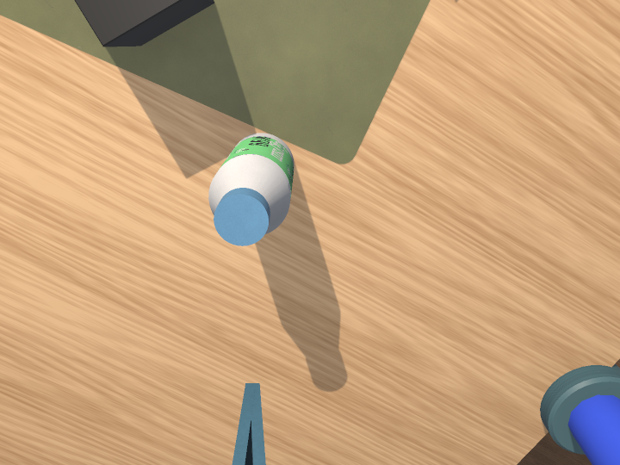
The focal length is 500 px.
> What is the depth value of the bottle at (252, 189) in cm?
Approx. 27.9cm
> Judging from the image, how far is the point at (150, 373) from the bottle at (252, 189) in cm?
Approx. 27.0cm
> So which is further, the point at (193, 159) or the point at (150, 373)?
The point at (150, 373)
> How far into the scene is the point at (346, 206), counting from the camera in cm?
Approx. 41.0cm
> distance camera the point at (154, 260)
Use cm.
Approx. 42.6cm
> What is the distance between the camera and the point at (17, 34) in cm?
Approx. 36.3cm
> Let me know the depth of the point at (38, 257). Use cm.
Approx. 42.5cm
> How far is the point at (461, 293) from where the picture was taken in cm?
Approx. 43.8cm
